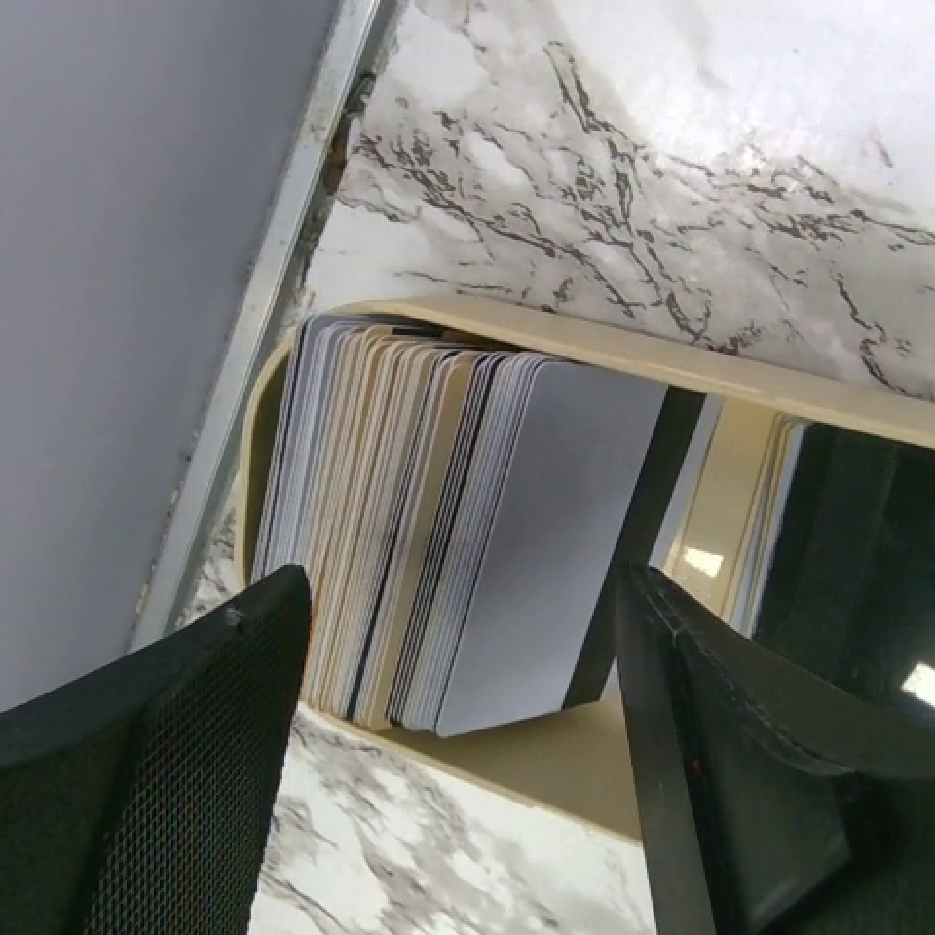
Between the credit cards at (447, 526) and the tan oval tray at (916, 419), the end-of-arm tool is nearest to the credit cards.
